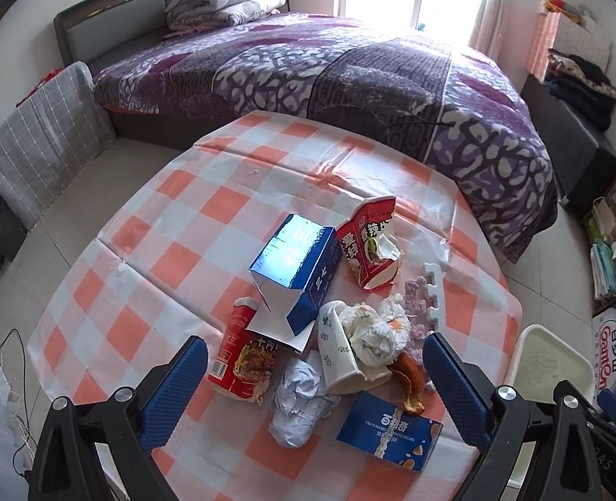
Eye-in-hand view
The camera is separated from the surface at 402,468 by 185 mm.
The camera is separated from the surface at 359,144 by 452 mm.
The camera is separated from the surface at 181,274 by 306 mm.
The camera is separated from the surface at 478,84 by 528 mm.
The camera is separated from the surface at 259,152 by 421 mm.
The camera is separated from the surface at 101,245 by 329 mm.
